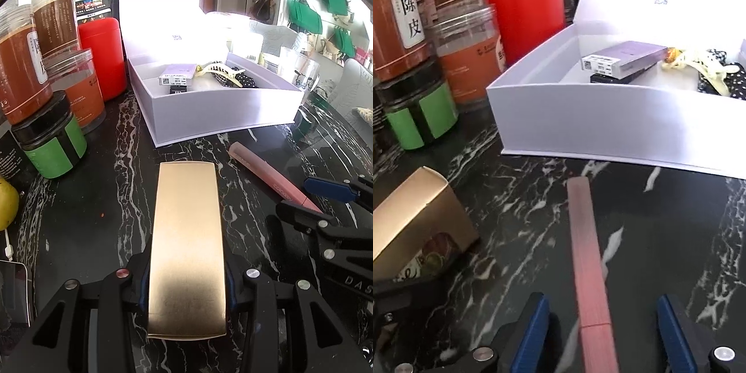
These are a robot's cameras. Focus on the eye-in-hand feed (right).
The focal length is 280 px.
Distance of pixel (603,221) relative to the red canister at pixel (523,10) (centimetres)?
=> 26.2 centimetres.
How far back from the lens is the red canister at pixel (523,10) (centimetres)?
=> 27.6 centimetres.
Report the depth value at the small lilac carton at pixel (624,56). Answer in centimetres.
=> 24.9 centimetres.
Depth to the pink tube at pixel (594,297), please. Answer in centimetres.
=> 12.4 centimetres.
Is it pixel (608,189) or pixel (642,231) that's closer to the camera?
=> Pixel (642,231).
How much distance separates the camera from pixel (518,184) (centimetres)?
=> 19.2 centimetres.
